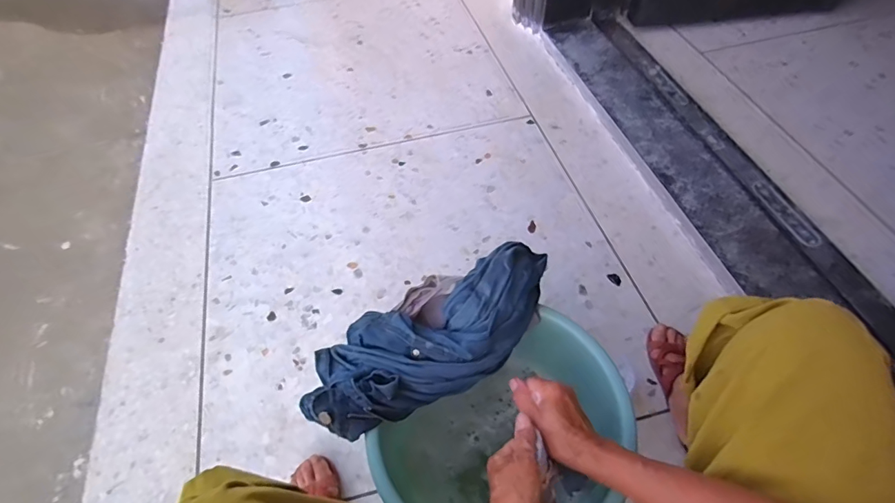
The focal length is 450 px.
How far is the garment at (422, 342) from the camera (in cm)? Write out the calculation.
Opposite edges: (299, 406), (545, 270)
Actual size ≈ 36.0 cm
Size in the image = √((545 − 299)² + (406 − 270)²) = 281 px
Distance = focal length × actual size ÷ size in the image = 450 × 36.0 ÷ 281 = 57.7 cm
